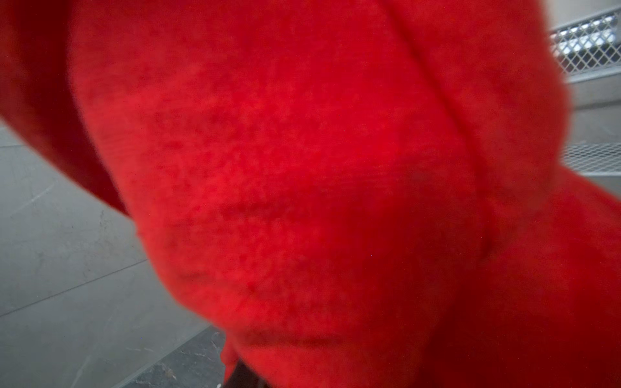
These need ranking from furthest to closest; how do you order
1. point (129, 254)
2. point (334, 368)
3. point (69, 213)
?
point (129, 254) → point (69, 213) → point (334, 368)

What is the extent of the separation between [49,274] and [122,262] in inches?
4.15

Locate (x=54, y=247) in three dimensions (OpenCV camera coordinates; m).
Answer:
(-0.451, 0.094, 0.402)

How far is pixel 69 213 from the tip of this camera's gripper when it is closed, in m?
0.539

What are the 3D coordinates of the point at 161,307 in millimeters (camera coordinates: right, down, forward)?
(-325, 258, 521)

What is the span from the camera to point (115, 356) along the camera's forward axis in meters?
0.465

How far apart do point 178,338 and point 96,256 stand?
0.270 m

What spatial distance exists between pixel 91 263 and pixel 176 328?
0.792 feet

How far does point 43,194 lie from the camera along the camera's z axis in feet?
1.288

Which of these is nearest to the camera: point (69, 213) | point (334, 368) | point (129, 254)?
point (334, 368)

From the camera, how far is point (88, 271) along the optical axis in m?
0.433

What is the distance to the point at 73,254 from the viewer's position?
41.9 centimetres

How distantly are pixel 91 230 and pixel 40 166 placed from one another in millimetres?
133

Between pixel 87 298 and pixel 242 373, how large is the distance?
22.47 inches

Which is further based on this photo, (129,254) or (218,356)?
(129,254)

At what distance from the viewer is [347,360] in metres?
0.062

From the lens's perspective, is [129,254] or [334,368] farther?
[129,254]

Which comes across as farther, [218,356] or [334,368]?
[218,356]

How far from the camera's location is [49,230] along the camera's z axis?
15.63 inches

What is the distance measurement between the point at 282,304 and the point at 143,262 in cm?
56.1

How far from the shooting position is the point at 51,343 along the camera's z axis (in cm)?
40.3

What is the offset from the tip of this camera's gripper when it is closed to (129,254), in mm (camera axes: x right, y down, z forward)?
(-367, 76, 381)

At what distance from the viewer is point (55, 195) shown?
0.403 metres

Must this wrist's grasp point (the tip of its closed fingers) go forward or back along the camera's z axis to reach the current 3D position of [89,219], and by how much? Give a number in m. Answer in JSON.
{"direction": "forward", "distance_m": 0.338}

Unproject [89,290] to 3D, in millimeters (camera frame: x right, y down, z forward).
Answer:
(-417, 184, 435)

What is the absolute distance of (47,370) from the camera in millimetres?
400
